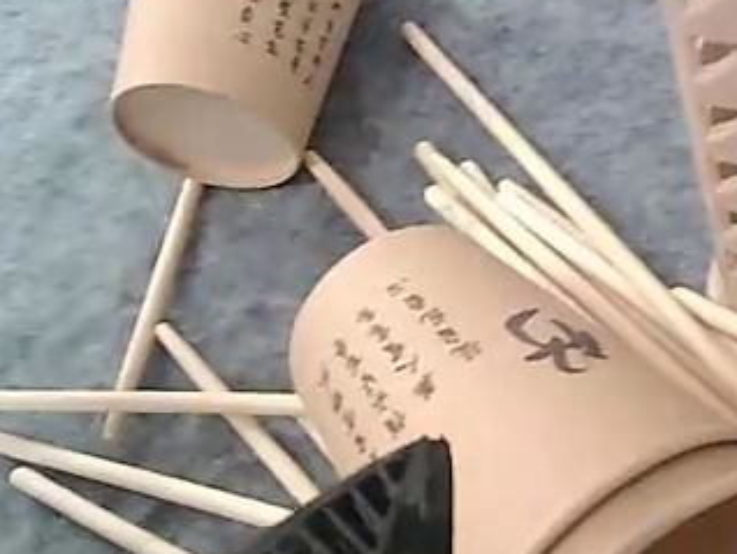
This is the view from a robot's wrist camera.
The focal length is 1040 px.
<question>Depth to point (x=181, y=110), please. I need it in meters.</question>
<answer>approx. 0.296 m</answer>
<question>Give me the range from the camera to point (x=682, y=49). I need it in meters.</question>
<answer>approx. 0.166 m</answer>
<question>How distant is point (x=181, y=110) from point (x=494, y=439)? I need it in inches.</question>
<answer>approx. 6.5 in</answer>
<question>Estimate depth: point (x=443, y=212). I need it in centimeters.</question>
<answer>approx. 28.8 cm</answer>
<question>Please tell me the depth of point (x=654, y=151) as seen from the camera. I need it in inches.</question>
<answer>approx. 11.0 in</answer>
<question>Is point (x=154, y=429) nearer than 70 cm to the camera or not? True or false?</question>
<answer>true</answer>
